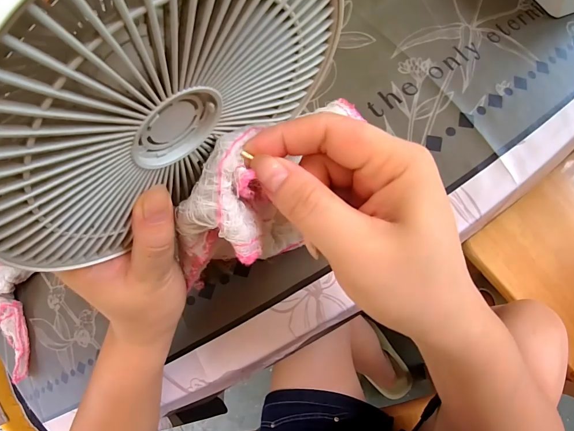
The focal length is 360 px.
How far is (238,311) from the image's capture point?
27.1cm

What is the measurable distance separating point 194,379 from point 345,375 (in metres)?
0.32

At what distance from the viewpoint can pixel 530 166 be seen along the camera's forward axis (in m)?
0.22

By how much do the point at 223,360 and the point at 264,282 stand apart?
7.3 centimetres

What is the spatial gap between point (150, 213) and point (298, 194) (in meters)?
0.06

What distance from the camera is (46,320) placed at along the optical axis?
332 millimetres

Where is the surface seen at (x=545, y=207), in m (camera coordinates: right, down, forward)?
(0.455, -0.026, 0.499)

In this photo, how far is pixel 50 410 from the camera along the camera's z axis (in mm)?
306

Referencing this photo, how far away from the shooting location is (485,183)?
0.23 m

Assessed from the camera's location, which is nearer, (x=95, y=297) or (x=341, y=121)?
(x=341, y=121)

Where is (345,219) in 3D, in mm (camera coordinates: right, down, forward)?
(23, 1, 137)

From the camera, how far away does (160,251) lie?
15.6cm

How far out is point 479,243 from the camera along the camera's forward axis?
0.53m

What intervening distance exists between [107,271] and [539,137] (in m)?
0.31

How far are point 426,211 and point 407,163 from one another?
2.0cm

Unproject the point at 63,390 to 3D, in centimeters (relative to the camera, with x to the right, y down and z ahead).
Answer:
(-24.8, 19.7, 30.7)

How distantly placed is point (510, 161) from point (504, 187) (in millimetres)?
22

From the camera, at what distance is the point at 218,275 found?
278mm

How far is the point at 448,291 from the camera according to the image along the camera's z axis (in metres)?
0.13
